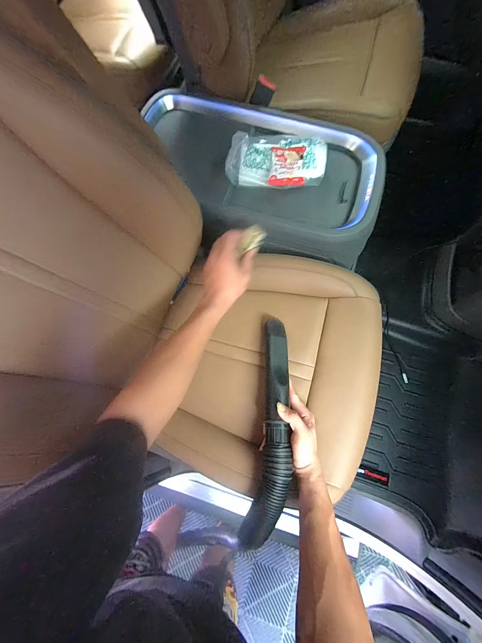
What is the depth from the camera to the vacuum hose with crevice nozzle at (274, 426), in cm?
45.5
